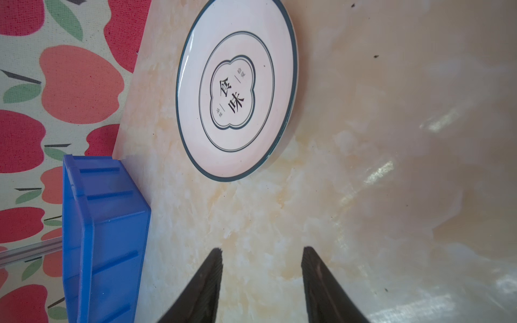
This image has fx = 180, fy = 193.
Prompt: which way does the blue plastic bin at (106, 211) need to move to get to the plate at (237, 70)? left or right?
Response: right

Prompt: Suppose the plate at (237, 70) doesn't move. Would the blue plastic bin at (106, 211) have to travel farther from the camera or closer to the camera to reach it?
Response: closer

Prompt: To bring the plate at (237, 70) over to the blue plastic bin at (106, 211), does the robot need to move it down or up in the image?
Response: down

